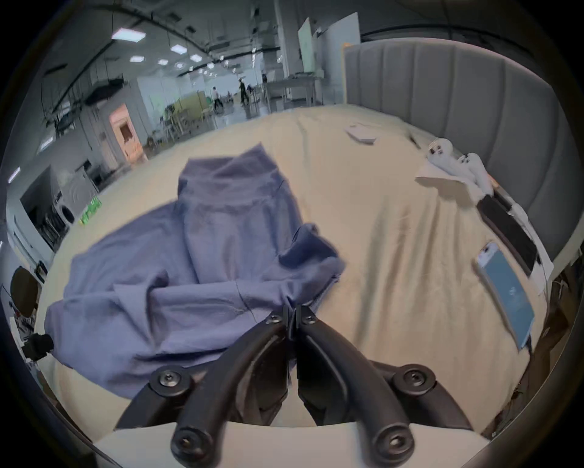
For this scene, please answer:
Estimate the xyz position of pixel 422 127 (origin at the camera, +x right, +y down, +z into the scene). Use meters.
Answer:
(0.433, -0.353, 0.393)

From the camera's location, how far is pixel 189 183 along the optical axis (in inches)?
9.40

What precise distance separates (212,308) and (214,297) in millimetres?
11

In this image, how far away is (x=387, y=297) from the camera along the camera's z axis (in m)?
0.133

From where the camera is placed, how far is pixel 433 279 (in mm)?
132

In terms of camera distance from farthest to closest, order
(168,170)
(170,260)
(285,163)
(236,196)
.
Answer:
(168,170), (285,163), (236,196), (170,260)

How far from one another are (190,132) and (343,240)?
19.429 feet

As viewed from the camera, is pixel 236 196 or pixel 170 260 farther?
pixel 236 196

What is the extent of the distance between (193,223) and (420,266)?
26.3cm

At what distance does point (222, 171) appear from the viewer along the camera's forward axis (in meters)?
0.265

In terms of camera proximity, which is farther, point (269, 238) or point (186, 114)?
point (186, 114)

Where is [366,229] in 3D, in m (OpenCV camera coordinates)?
(0.085, -0.006, 0.187)

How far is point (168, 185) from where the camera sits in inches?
14.28

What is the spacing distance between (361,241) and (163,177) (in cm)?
56.4

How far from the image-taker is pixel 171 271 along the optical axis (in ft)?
0.559

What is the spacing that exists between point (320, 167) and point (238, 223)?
0.575ft

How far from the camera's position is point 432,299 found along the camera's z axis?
0.120 metres

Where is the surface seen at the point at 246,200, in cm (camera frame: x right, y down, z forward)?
(-6.2, -4.5, 22.6)

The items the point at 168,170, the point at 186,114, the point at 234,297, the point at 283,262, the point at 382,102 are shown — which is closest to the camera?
the point at 234,297

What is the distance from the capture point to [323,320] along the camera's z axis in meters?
0.132

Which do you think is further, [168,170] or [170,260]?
[168,170]

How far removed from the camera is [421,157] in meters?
0.286

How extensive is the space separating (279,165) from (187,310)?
10.95 inches
